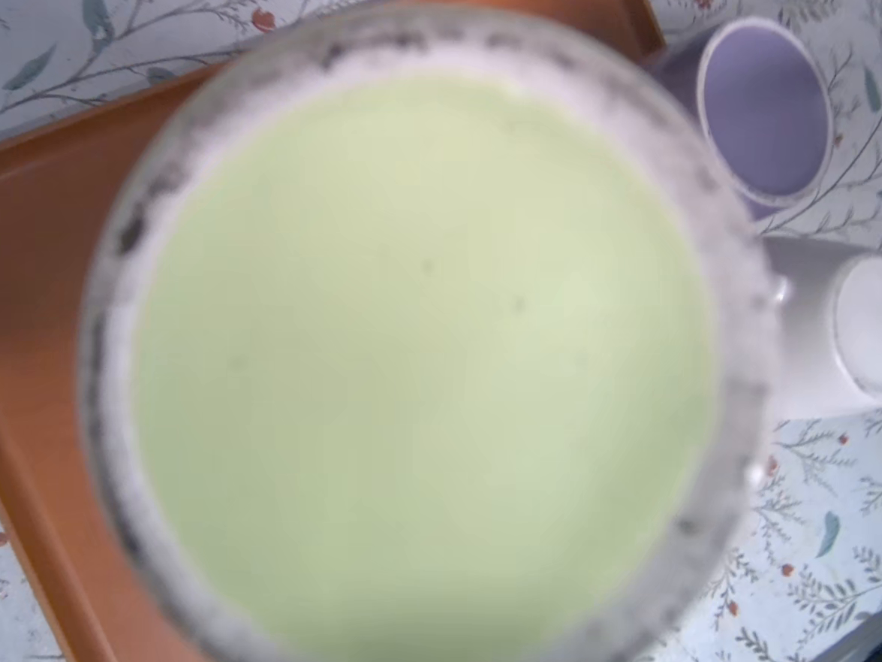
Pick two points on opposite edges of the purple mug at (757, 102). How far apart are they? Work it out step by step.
Actual size ≈ 7.6 cm
Edges: (706, 31), (817, 185)
Size in the image = √((817 − 706)² + (185 − 31)²) = 190 px
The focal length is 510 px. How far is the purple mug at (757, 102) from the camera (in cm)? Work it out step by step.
Distance from the camera = focal length × actual size / size in the image = 510 × 7.6 / 190 = 20.4 cm
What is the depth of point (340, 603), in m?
0.08
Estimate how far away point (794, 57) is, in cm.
21.0
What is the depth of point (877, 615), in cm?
31.3
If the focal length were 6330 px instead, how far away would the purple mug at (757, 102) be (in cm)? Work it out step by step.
Distance from the camera = focal length × actual size / size in the image = 6330 × 7.6 / 190 = 253.2 cm
